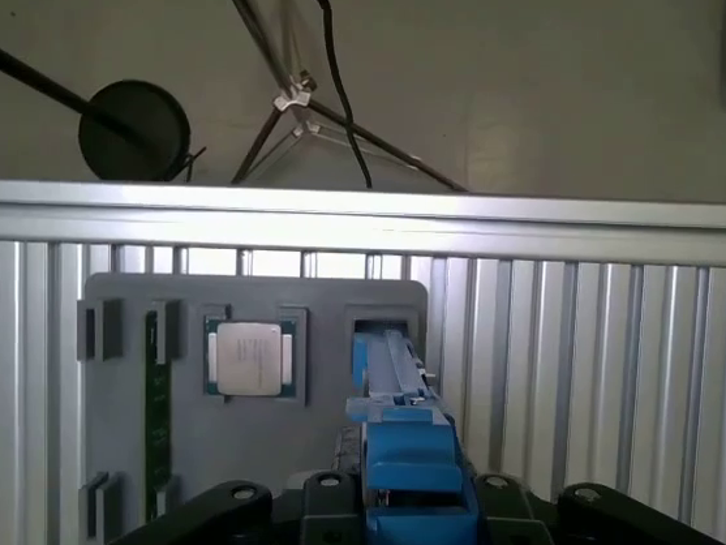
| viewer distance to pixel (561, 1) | 111.0cm |
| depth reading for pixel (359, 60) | 109.5cm |
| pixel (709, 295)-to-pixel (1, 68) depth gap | 43.7cm |
